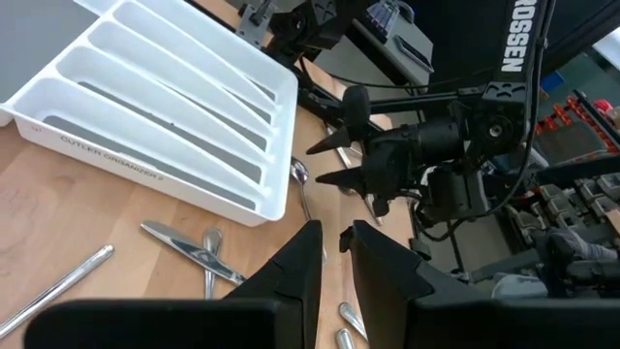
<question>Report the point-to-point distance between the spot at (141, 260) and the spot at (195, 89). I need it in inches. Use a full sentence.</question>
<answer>The distance of the spot at (141, 260) from the spot at (195, 89) is about 9.1 inches.</answer>
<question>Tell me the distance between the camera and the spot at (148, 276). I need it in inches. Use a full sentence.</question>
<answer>From the lens, the spot at (148, 276) is about 11.3 inches away.</answer>
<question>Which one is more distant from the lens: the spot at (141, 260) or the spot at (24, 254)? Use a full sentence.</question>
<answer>Between the spot at (141, 260) and the spot at (24, 254), the more distant from the lens is the spot at (141, 260).</answer>
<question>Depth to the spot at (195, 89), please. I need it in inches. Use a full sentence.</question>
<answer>In this image, the depth of the spot at (195, 89) is roughly 16.4 inches.</answer>
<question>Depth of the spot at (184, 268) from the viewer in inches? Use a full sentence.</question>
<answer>The depth at the spot at (184, 268) is 12.2 inches.</answer>
